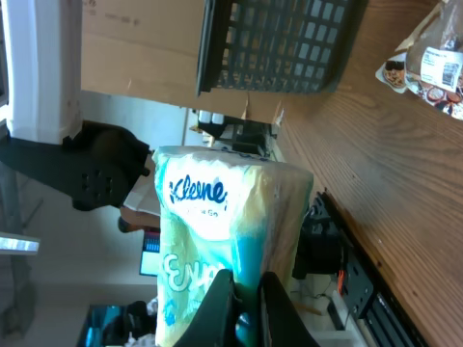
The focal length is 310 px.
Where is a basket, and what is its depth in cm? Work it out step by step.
Pixel: (275, 44)
Edges: (200, 47), (350, 47)
Size in the image = 350 - 200 = 150 px
Actual size ~ 28.5 cm
Distance = focal length * actual size / size in the image = 310 * 28.5 / 150 = 58.9 cm
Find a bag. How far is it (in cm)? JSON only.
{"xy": [232, 194], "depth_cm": 9.2}
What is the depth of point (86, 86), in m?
0.871
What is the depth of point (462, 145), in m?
0.339
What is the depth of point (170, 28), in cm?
83.6
